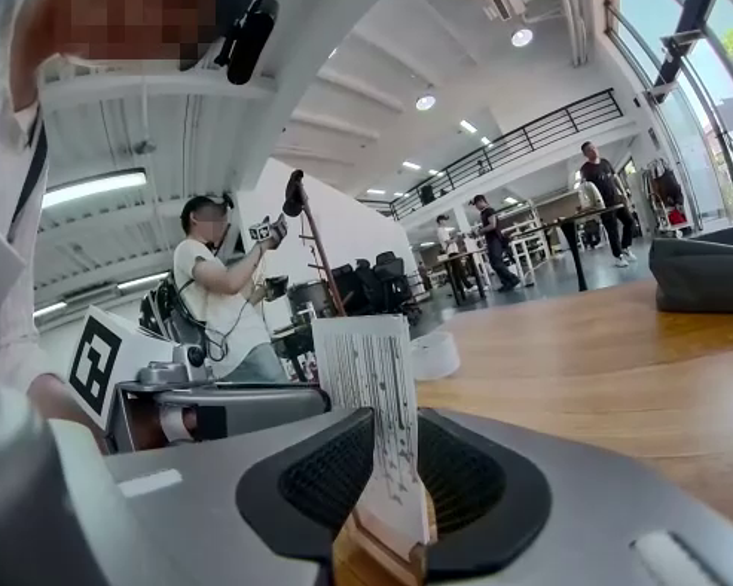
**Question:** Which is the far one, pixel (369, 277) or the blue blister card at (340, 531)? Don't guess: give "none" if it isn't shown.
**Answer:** none

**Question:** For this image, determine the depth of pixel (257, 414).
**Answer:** 0.12 m.

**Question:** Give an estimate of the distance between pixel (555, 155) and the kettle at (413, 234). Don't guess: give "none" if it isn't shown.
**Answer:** none

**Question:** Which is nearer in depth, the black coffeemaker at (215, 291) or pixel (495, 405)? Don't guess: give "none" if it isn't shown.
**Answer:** none

